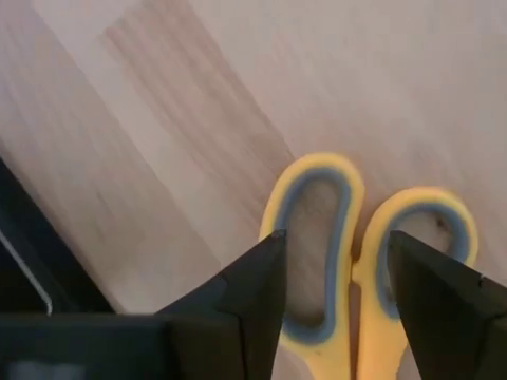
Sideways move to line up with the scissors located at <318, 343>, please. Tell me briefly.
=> Roughly 0.6 cm left for the scissors located at <318, 343>.
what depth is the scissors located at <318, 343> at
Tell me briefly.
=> About 11.9 cm from the camera.
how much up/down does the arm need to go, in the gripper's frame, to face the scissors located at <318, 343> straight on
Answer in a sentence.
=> It's 3.6 cm down.
